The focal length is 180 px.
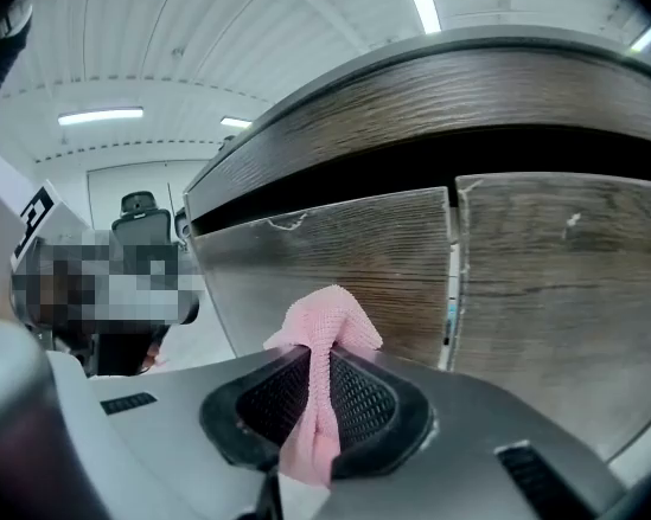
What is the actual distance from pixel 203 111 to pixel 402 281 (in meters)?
3.96

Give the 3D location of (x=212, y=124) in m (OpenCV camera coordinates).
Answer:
(-2.225, -2.693, 2.680)

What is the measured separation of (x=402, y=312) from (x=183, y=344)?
1.46 metres

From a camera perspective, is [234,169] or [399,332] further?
[234,169]

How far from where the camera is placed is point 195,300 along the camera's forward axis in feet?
0.35

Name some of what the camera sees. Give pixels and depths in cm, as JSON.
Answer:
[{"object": "pink cloth", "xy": [326, 325], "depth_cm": 10.1}]

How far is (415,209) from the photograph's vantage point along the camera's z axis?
0.326 ft

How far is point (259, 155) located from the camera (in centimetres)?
14.6

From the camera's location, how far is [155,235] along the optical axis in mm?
1173

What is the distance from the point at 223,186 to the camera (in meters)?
0.19

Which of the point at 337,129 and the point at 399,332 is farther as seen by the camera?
the point at 399,332

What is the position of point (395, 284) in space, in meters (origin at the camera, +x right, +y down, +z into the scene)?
(0.049, 0.017, 0.120)

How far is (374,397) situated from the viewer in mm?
67

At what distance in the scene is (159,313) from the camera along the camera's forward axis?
91 millimetres

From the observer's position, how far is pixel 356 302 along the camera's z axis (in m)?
0.11

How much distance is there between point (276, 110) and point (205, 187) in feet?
0.54

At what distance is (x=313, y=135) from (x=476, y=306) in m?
0.16

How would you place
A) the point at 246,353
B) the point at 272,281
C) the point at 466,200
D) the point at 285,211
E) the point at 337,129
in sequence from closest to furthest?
1. the point at 466,200
2. the point at 337,129
3. the point at 285,211
4. the point at 272,281
5. the point at 246,353
